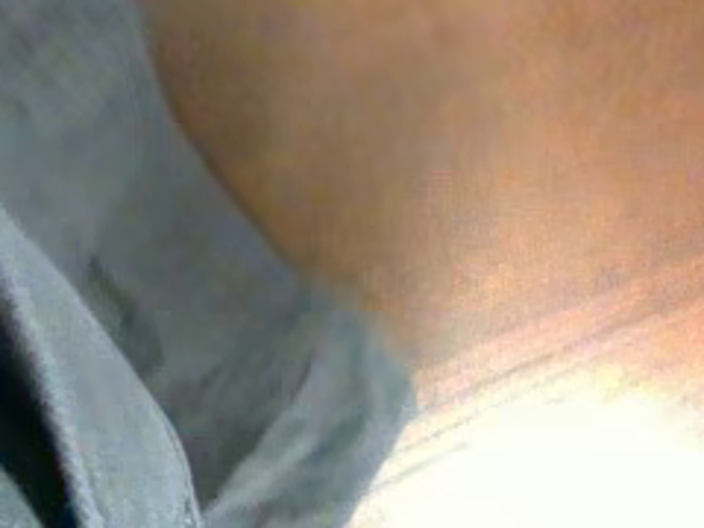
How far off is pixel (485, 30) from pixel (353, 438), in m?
0.223
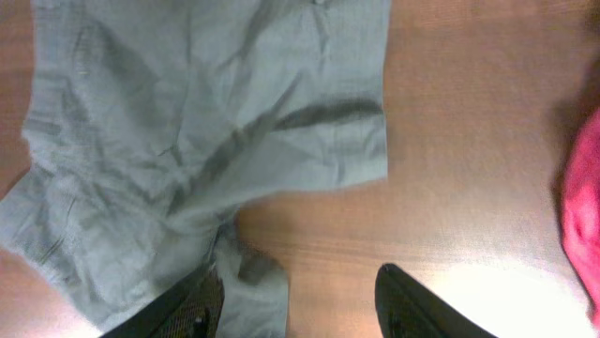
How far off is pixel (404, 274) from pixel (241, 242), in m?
0.333
